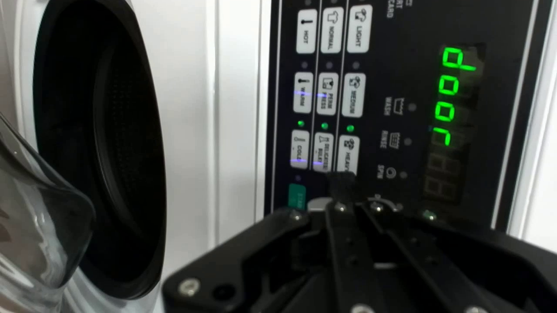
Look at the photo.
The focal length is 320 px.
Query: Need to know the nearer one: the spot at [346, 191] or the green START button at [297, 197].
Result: The spot at [346, 191].
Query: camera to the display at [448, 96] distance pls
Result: Approximately 16.2 cm.
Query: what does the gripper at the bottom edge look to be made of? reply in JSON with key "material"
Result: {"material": "black plastic with metal screws"}
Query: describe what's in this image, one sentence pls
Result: A black gripper is in front of a white washing machine's control panel, seen sideways, with rows of white buttons, a lit green display reading "door", and an open round drum on the left.
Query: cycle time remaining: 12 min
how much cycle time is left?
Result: 12 min
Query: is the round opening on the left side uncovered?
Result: yes, it's open
